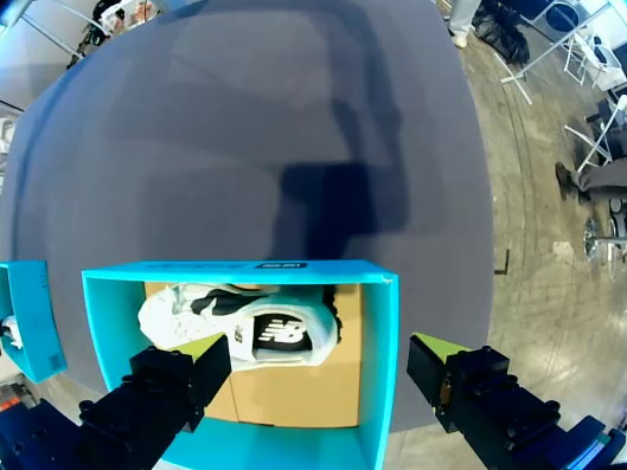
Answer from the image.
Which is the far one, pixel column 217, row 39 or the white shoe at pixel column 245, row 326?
The more distant is pixel column 217, row 39.
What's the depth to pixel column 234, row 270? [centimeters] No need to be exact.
Pixel column 234, row 270 sits about 24 centimeters away.
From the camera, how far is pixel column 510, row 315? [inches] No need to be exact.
Approximately 44 inches.
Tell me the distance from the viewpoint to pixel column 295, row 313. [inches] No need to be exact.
I'd estimate 10 inches.
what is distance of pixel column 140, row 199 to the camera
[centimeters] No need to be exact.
Roughly 36 centimeters.
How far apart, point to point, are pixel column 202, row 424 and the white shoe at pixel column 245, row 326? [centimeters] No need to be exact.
Somewhere around 28 centimeters.
